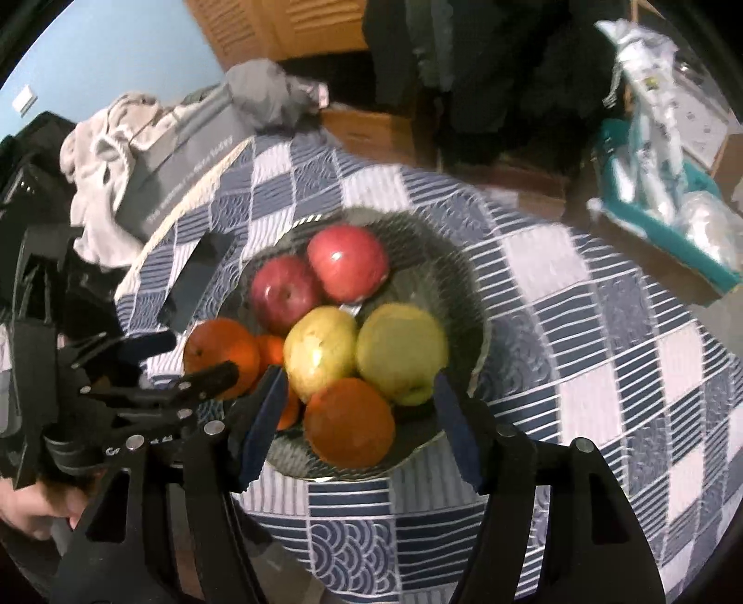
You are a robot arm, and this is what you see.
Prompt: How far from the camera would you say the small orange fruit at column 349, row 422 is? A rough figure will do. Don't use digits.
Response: Sixteen centimetres

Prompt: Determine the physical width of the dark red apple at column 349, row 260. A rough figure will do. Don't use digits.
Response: Six centimetres

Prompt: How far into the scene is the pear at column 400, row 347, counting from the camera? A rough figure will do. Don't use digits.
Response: Nineteen centimetres

